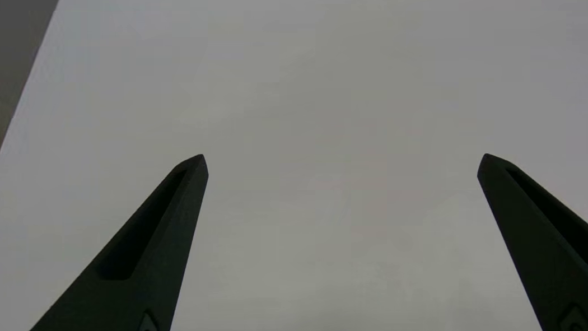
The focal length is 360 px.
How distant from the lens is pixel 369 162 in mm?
261

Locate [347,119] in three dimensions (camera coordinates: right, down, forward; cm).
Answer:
(4.3, -3.6, 28.4)

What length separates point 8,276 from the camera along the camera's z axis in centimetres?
27.1

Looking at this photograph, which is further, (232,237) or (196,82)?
(196,82)

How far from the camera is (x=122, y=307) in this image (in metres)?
0.069

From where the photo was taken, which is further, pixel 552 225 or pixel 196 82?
pixel 196 82

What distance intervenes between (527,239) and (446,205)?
15.0cm

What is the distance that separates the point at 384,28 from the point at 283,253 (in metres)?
0.223

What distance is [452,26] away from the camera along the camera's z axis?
314 mm

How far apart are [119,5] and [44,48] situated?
3.55 inches

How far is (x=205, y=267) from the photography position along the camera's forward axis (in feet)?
0.804

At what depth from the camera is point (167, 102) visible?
0.331 meters

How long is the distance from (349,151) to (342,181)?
0.026 metres

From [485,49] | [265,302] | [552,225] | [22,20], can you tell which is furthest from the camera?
[22,20]

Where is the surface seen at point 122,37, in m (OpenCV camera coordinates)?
(-0.176, -0.132, 0.392)

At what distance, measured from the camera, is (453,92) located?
27.8 cm

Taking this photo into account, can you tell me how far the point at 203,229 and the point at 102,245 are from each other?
0.076 metres

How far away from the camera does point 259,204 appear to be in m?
0.261

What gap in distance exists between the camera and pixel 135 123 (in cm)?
32.5

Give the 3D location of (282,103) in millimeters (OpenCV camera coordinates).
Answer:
(-9, -51, 305)

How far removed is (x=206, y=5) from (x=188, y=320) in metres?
0.315

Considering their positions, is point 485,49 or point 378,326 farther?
point 485,49

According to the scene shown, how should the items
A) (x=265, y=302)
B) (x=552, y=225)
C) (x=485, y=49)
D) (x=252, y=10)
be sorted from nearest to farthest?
1. (x=552, y=225)
2. (x=265, y=302)
3. (x=485, y=49)
4. (x=252, y=10)
